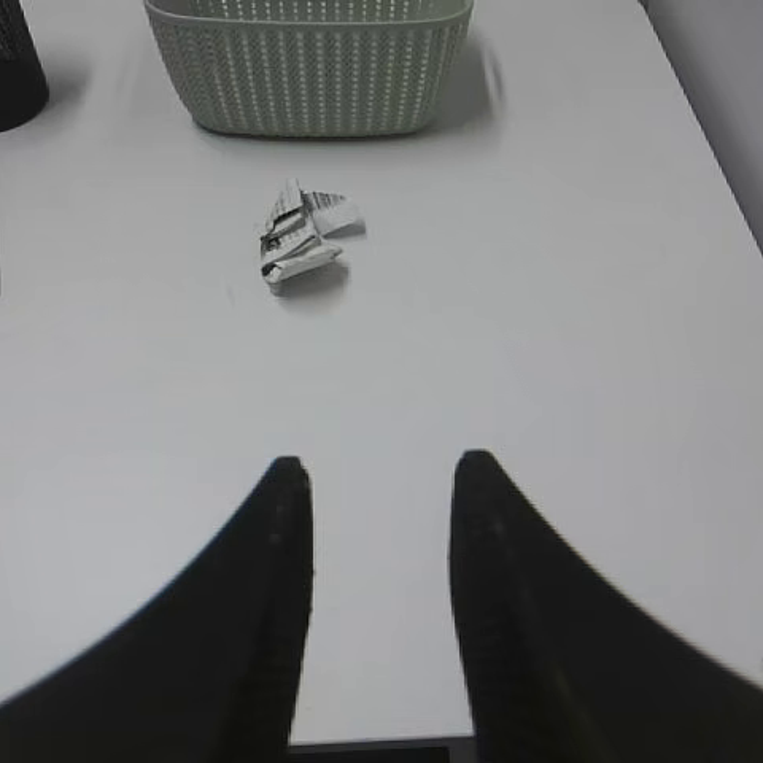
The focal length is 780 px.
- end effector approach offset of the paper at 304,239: 32.1 cm
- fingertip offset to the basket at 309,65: left 3.9 cm, up 3.6 cm, forward 39.7 cm
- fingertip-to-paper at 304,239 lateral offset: left 4.0 cm
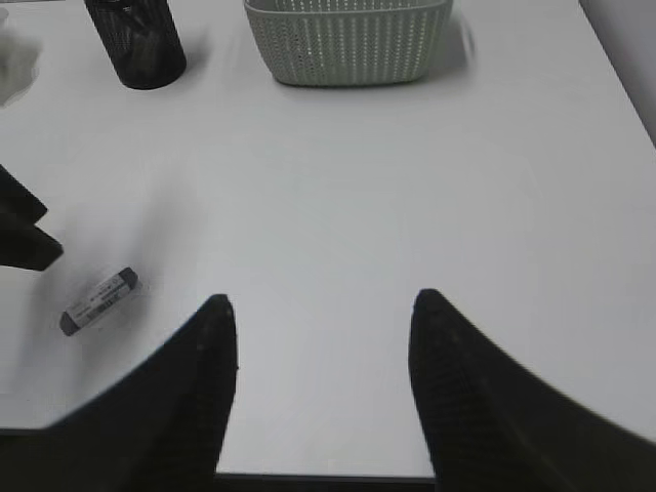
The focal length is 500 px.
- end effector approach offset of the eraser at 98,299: 22.4 cm
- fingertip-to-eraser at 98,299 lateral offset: left 16.4 cm
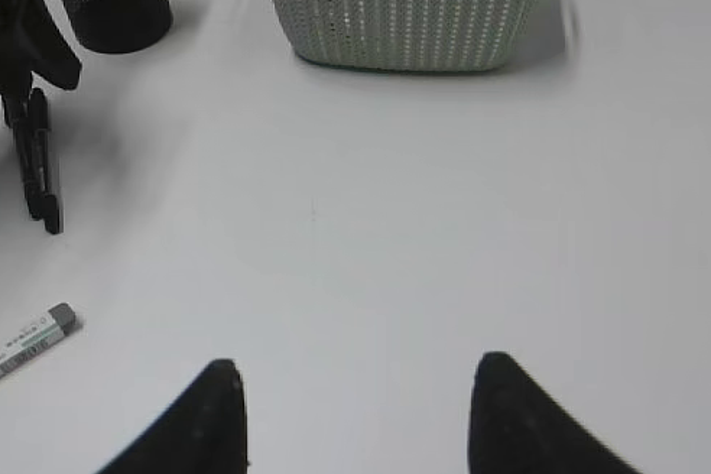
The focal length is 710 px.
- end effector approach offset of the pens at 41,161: 34.8 cm
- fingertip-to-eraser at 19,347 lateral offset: left 17.3 cm
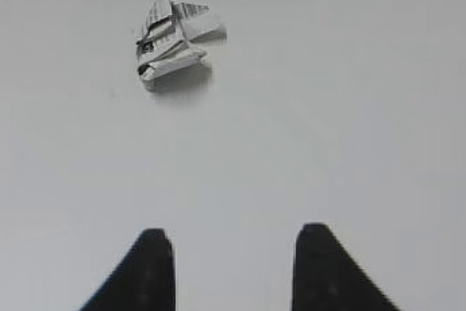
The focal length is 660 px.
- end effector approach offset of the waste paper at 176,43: 32.1 cm
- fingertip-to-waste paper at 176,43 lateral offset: left 3.5 cm
